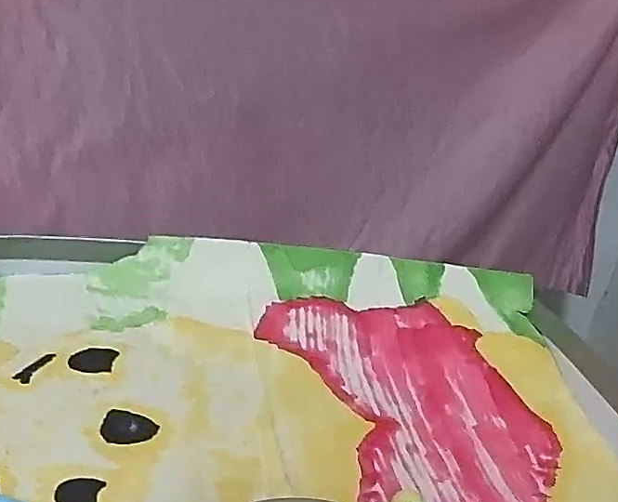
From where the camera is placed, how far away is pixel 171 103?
873mm

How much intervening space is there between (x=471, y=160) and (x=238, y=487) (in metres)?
0.929

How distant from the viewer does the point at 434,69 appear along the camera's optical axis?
38.34 inches

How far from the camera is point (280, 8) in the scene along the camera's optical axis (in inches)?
34.66

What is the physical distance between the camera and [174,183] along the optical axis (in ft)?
2.994

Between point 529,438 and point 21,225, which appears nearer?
point 529,438

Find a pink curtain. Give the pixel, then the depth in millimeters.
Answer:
(196, 27), 851 millimeters

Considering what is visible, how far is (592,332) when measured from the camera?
1396 millimetres

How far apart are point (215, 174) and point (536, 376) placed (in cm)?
71.3

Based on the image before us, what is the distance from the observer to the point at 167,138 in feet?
2.914

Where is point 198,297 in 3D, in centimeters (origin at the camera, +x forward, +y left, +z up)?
(29.3, 5.7, -2.4)

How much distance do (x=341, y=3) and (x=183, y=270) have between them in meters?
0.753

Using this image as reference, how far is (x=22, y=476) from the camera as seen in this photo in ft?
0.561

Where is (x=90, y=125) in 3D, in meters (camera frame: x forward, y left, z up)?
(0.834, 0.330, 0.210)

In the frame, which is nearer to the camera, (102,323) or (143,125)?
(102,323)

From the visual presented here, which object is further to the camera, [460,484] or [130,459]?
[460,484]

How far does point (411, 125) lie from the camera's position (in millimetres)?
997

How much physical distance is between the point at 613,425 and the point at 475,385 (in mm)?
82
